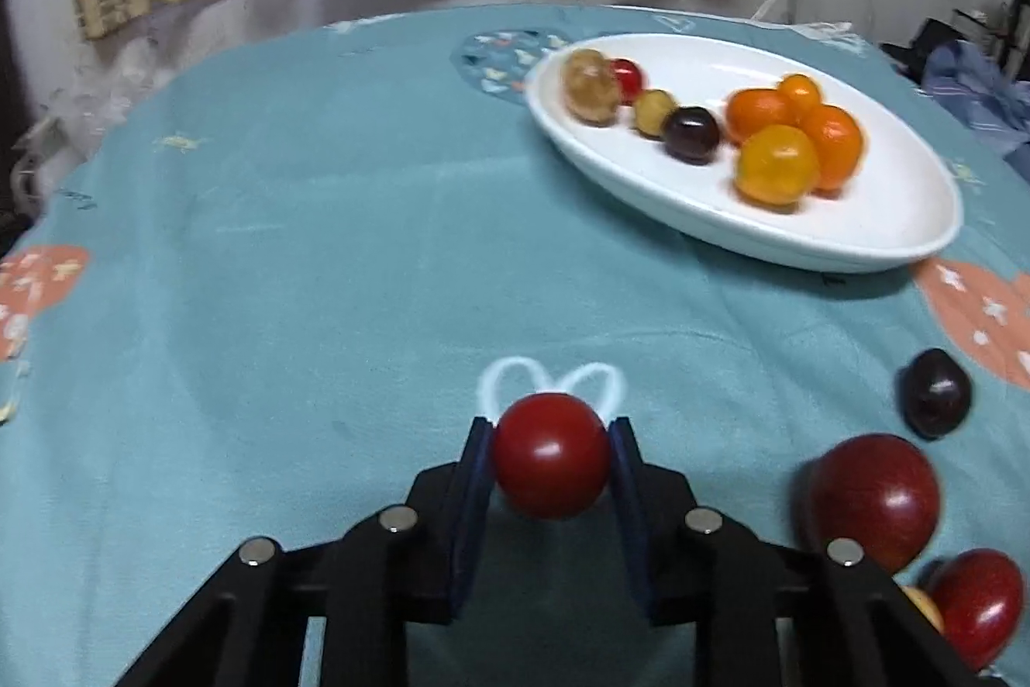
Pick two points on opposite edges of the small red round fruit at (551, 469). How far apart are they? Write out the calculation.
Real size ~ 3.1 cm
Edge pixels: (551, 392), (551, 519)
Size in the image = 519 - 392 = 127 px
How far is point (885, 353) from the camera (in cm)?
15.4
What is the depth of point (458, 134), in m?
0.249
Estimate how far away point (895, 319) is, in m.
0.166
